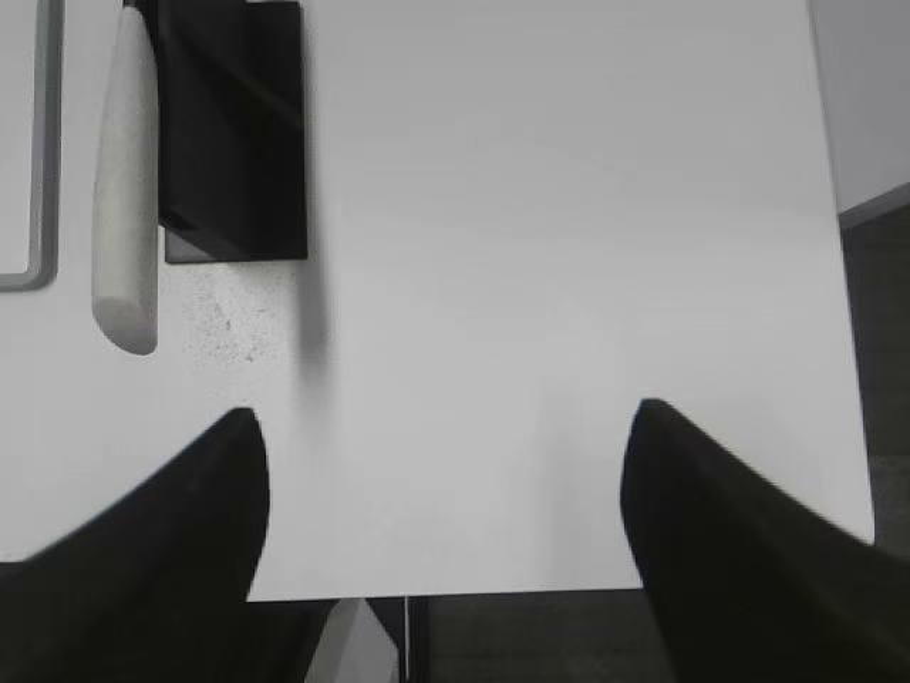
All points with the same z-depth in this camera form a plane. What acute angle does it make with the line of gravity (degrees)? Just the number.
86
